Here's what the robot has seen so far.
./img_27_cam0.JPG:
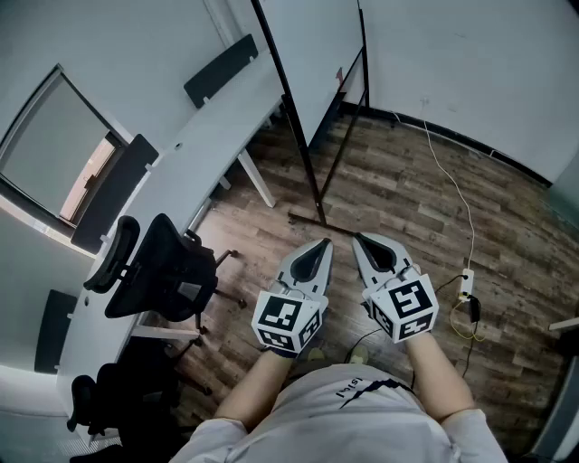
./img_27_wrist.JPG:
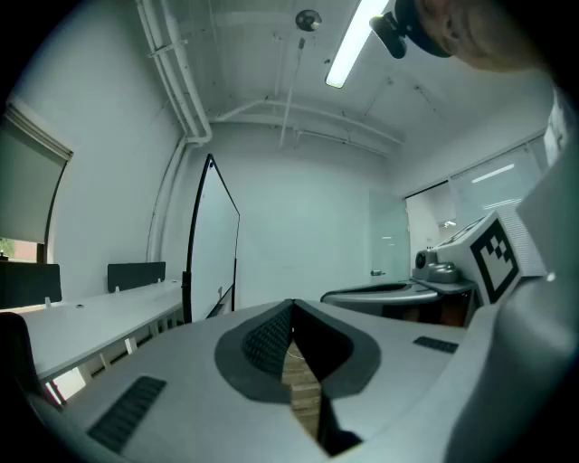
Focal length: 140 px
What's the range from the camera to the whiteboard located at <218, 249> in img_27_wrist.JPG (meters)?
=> It's about 0.90 m away.
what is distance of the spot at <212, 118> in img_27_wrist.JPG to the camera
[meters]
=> About 1.40 m.
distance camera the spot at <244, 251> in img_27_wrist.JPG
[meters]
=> Approximately 1.70 m.
